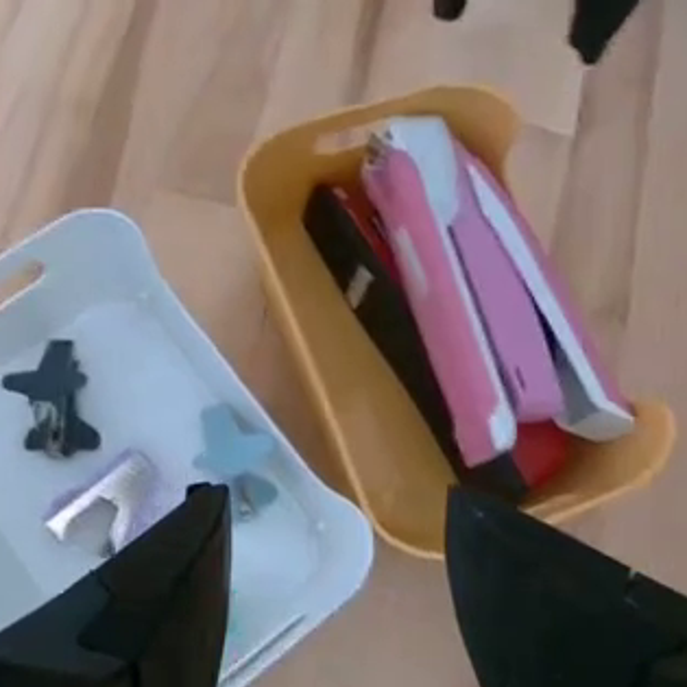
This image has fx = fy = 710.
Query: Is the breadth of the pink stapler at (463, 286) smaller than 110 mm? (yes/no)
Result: yes
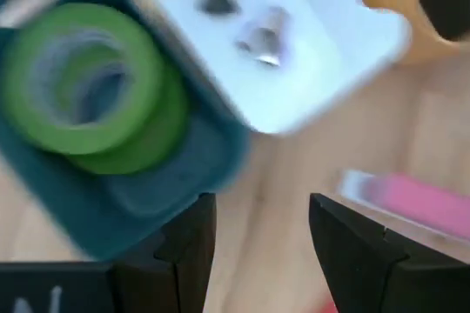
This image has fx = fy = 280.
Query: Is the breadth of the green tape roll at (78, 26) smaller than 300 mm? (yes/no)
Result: yes
